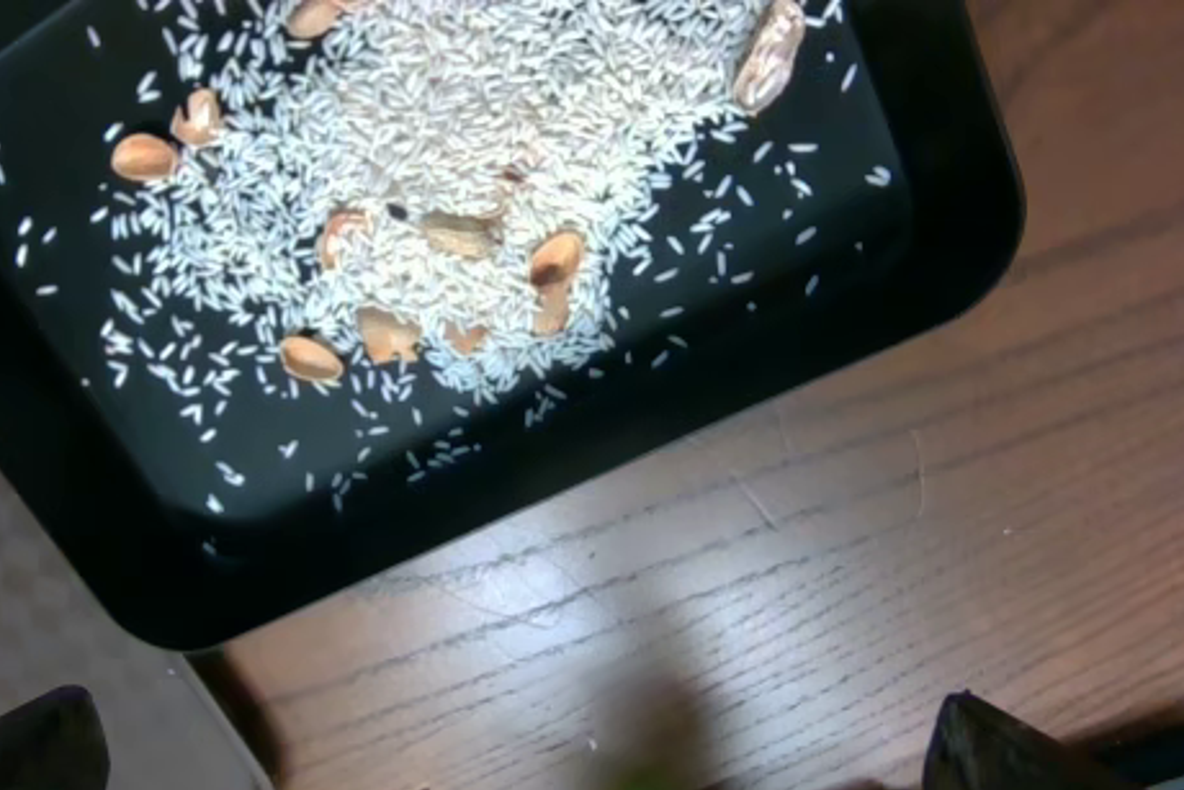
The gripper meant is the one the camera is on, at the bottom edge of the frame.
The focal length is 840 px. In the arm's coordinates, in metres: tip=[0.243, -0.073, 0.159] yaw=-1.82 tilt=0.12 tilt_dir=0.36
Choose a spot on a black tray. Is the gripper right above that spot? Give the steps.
Black tray: at (171, 564)
Going straight down, the gripper lands at: (545, 393)
Gap right in the picture: about -0.124 m
Gap up in the picture: about -0.060 m
Picture right, in the arm's axes = (cos(yaw), sin(yaw)) = (cos(-1.82), sin(-1.82)) = (-0.247, -0.969)
Picture up, in the arm's axes = (-sin(yaw), cos(yaw)) = (0.969, -0.247)
Move = gap right * picture right + gap up * picture up = -0.124 * (-0.247, -0.969) + (-0.060) * (0.969, -0.247) = (-0.028, 0.135) m
Goal = tip + move = (0.243, -0.073) + (-0.028, 0.135) = (0.215, 0.062) m
Length of the move = sqrt((-0.028)^2 + 0.135^2) = 0.138 m
Lined up (within 0.02 m)? 0.138 >= 0.02, so no
